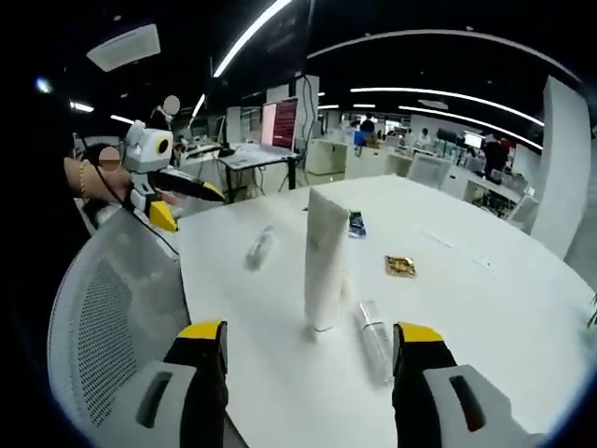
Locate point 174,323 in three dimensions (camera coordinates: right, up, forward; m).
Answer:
(-0.218, -0.145, 0.236)

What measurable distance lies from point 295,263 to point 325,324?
181mm

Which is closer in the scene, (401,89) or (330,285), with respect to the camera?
(330,285)

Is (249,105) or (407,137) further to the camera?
(407,137)

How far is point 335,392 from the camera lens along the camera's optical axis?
170 mm

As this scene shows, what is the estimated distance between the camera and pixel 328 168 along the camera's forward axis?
13.104 ft

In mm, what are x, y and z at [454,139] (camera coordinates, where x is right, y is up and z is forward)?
(3988, 2587, 3930)

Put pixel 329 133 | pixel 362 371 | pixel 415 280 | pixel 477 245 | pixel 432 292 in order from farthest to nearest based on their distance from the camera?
pixel 329 133
pixel 477 245
pixel 415 280
pixel 432 292
pixel 362 371

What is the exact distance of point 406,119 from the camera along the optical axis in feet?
15.451

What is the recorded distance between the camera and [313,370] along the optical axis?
0.197m

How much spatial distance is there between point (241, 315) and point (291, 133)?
26.84 inches

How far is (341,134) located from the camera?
3.309 meters

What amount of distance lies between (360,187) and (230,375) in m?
0.829

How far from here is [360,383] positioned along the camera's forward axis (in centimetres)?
17.9

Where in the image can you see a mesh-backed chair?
(98,308)

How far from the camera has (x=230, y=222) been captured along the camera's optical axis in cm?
52.4

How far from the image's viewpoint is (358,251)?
42.0cm

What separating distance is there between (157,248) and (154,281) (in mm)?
82
